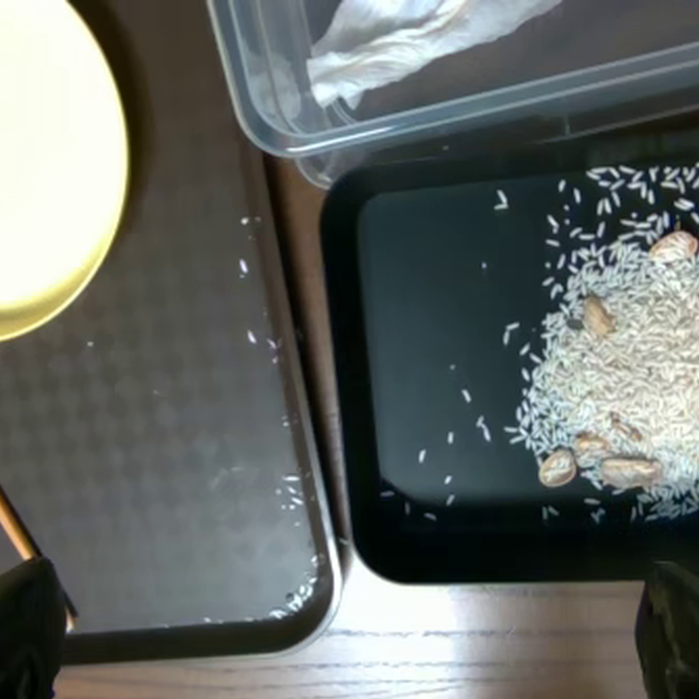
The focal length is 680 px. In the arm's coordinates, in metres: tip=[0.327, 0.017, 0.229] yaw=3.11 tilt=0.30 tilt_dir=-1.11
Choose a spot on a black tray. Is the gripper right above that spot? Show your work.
Black tray: at (416, 326)
Going straight down, the gripper lands at: (417, 365)
Error right in the image ≈ -0.002 m
Error up in the image ≈ 0.019 m
Image right, in the arm's axes = (cos(yaw), sin(yaw)) = (cos(3.11), sin(3.11)) = (-1.000, 0.032)
Image up, in the arm's axes = (-sin(yaw), cos(yaw)) = (-0.032, -1.000)
Move = error right × image right + error up × image up = -0.002 × (-1.000, 0.032) + 0.019 × (-0.032, -1.000) = (0.001, -0.019) m
New position = tip + move = (0.327, 0.017) + (0.001, -0.019) = (0.328, -0.002) m
Distance to move = √(0.001² + (-0.019)²) = 0.019 m
Lined up (within 0.02 m)? 0.019 < 0.02, so yes
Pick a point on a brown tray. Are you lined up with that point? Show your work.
Brown tray: at (132, 414)
Going straight down, the gripper lands at: (417, 365)
Error right in the image ≈ -0.149 m
Error up in the image ≈ -0.031 m
Image right, in the arm's axes = (cos(yaw), sin(yaw)) = (cos(3.11), sin(3.11)) = (-1.000, 0.032)
Image up, in the arm's axes = (-sin(yaw), cos(yaw)) = (-0.032, -1.000)
Move = error right × image right + error up × image up = -0.149 × (-1.000, 0.032) + (-0.031) × (-0.032, -1.000) = (0.150, 0.026) m
New position = tip + move = (0.327, 0.017) + (0.150, 0.026) = (0.477, 0.043) m
Distance to move = √(0.150² + 0.026²) = 0.152 m
Lined up (within 0.02 m)? 0.152 ≥ 0.02, so no
